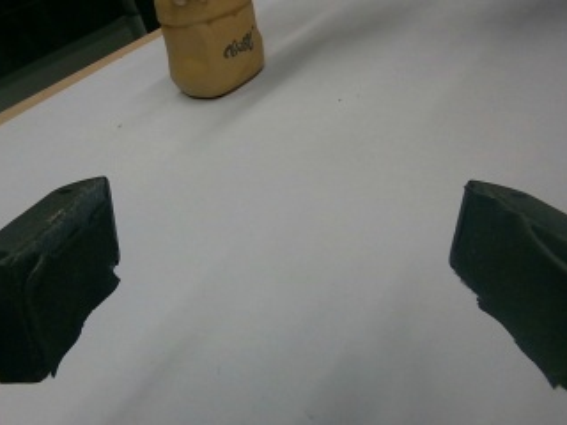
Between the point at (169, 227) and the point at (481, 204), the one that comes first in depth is the point at (481, 204).
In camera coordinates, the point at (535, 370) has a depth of 13.2 centimetres.
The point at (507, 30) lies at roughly 31.9 centimetres from the camera.
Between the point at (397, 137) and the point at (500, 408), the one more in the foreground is the point at (500, 408).
